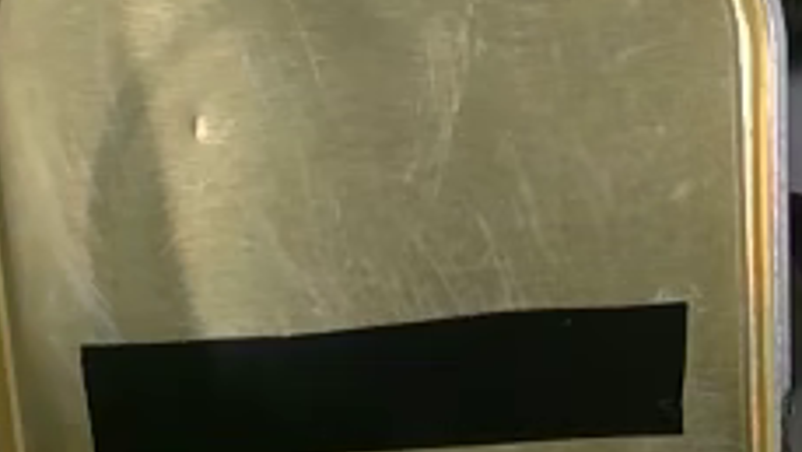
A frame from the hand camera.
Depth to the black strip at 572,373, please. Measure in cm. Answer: 9.5 centimeters
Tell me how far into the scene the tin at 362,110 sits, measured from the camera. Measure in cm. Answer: 9.2 centimeters
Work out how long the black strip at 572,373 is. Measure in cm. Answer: 4.0 centimeters
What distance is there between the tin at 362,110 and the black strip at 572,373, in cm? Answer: 2.3 centimeters
